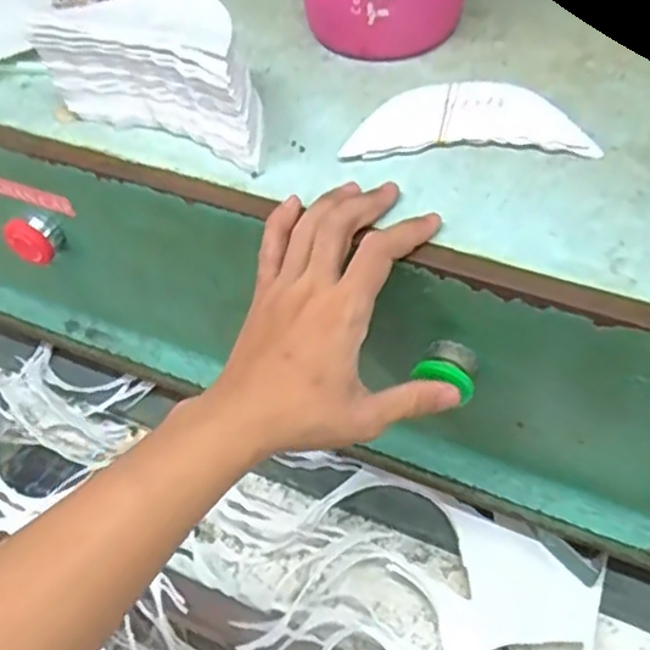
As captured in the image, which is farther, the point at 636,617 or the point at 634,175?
the point at 636,617

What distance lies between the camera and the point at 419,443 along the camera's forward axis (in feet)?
1.805

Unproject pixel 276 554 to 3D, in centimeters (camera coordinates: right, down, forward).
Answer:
(-3.9, 18.6, 59.7)

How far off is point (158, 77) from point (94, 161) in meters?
0.071

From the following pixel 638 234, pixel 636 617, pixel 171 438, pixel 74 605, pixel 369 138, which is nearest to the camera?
pixel 74 605

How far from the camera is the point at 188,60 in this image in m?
0.425

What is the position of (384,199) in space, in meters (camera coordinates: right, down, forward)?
(0.035, -0.074, 0.433)

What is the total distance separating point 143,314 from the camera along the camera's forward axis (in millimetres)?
618

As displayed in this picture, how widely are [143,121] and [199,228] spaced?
88 millimetres

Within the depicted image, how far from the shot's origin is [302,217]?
425 mm

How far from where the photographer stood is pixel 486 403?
48.5 cm

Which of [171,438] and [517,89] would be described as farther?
[517,89]

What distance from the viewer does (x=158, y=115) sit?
1.568ft

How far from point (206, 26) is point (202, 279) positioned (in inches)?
6.68

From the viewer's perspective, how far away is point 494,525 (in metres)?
0.587

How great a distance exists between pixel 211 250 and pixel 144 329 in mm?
176

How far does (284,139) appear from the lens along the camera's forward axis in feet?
1.576

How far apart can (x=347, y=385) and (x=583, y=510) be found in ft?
0.778

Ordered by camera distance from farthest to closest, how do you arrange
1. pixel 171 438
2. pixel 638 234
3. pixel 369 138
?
pixel 369 138 > pixel 638 234 > pixel 171 438

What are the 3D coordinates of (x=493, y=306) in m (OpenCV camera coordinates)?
(0.094, -0.011, 0.411)

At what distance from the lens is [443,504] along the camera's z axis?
59.2 centimetres

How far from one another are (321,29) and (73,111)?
7.16 inches
